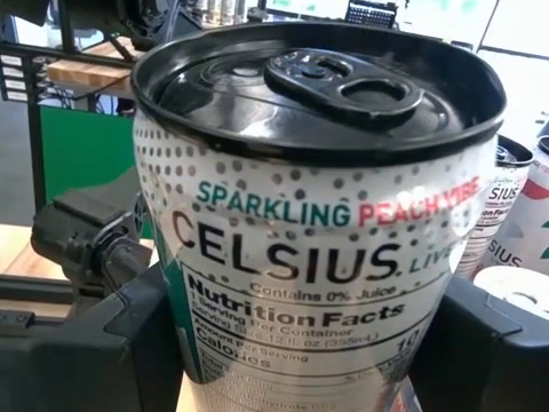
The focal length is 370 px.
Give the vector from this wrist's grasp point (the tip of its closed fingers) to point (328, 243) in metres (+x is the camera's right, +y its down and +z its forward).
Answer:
(0.000, -0.012, -0.059)

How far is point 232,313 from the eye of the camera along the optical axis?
61 millimetres

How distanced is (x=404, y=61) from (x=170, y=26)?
271 millimetres

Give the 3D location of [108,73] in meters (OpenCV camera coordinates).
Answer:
(-0.560, -0.444, 1.221)

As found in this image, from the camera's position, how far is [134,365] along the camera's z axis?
6.2 centimetres

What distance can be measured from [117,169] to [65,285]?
3.255 feet

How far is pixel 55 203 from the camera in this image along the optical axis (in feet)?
1.079

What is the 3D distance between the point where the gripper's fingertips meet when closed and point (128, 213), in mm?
273

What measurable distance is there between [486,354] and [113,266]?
0.314 meters

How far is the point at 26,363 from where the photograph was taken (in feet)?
0.123

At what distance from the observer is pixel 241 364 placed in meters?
0.068

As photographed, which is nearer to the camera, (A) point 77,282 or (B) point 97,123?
(A) point 77,282

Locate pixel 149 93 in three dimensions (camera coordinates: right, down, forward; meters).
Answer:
(-0.022, -0.020, 0.064)

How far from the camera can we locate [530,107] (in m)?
3.683

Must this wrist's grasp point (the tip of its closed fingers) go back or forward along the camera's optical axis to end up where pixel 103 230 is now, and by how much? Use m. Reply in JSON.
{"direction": "forward", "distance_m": 0.208}

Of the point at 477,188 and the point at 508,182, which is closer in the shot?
the point at 477,188

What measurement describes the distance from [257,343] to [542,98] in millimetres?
4541

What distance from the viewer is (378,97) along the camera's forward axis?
0.068 metres

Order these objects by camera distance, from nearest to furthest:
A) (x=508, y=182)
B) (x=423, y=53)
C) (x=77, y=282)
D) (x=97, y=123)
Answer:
(x=423, y=53)
(x=508, y=182)
(x=77, y=282)
(x=97, y=123)

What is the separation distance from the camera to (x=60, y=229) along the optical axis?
31.9 centimetres

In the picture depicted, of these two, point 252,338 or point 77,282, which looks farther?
point 77,282

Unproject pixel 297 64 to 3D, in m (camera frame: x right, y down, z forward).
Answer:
(0.005, -0.028, 0.073)

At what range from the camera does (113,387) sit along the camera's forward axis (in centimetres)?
5.6

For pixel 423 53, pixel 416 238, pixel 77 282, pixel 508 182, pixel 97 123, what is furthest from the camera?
pixel 97 123

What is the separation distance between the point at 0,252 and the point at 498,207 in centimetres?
55.2

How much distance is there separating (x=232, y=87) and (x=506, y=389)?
70 mm

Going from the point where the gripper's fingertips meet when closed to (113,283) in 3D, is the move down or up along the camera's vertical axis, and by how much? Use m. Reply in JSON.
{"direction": "down", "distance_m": 0.052}
